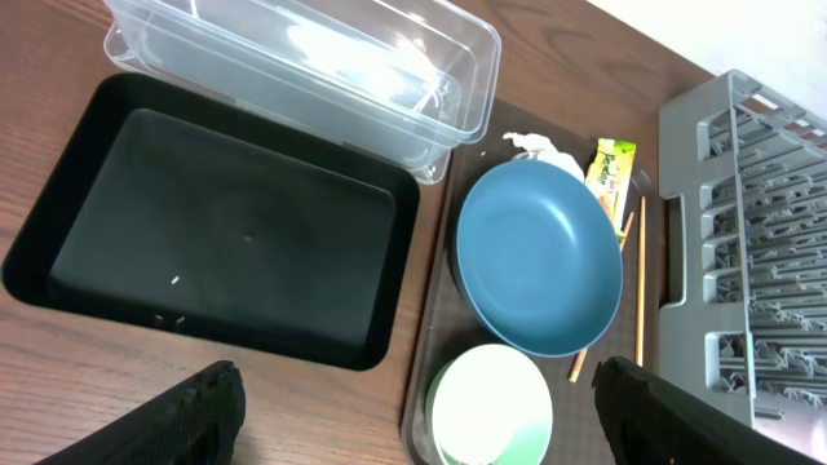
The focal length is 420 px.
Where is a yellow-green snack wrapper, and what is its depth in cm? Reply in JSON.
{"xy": [610, 169], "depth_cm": 51.9}
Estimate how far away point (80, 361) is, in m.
0.305
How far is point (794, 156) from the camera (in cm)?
61.7
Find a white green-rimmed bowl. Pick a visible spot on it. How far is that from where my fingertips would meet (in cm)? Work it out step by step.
Where the fingertips would meet: pixel (412, 381), depth ≈ 9.5 cm
White green-rimmed bowl: pixel (489, 413), depth ≈ 39.5 cm
Ahead = object depth − fingertip depth = 39.5 − 9.5 = 30.0 cm
Right of the fingertips ≈ 6.9 cm
Down from the fingertips ≈ 13.7 cm
Straight-line distance = √(ahead² + right² + down²) = √(30.0² + 6.9² + 13.7²) = 33.7 cm
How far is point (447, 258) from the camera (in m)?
0.429
